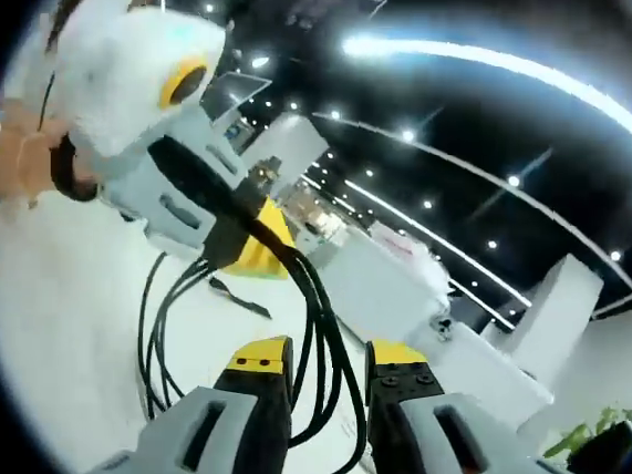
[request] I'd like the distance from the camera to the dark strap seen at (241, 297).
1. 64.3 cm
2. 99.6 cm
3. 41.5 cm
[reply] 3.
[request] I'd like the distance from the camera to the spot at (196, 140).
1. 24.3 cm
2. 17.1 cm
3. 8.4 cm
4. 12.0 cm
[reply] 4.
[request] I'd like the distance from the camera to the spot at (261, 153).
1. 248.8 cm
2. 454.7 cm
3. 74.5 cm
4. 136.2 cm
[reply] 2.
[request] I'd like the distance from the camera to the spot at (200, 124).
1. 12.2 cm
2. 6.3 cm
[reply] 1.
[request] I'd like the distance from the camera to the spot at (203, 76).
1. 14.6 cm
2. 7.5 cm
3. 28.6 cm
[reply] 2.
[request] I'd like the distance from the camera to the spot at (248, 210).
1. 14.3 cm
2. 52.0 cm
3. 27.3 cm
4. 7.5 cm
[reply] 1.
